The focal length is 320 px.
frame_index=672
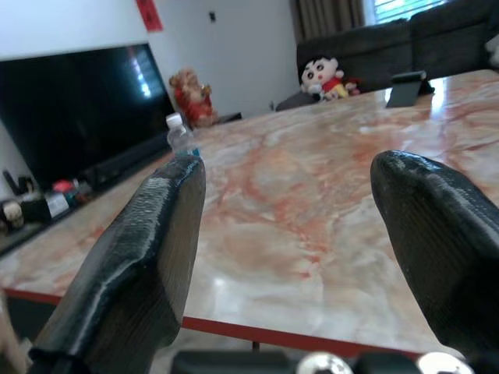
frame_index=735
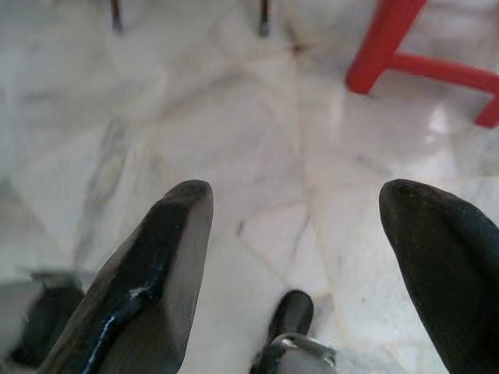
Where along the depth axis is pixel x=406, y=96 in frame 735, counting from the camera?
0.821 m
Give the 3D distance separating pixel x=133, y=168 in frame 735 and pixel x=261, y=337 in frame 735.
0.501 m
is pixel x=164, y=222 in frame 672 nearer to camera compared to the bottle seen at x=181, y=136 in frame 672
Yes
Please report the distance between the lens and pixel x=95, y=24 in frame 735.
0.916 m
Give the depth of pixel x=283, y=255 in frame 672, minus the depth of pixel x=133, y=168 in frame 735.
-0.468 m
